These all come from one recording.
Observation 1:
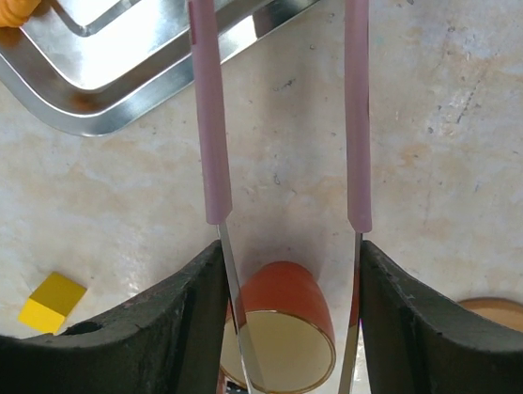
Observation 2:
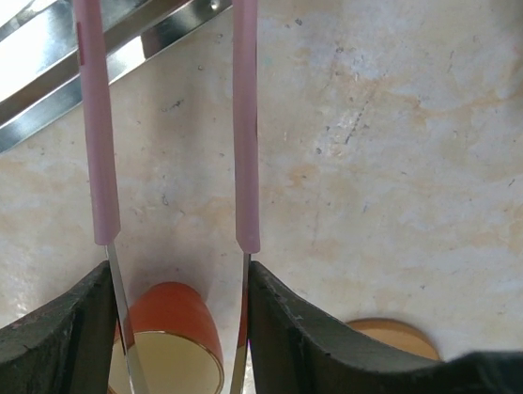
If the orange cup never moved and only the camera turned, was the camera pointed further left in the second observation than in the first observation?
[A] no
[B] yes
A
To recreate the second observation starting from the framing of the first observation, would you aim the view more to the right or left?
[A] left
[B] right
B
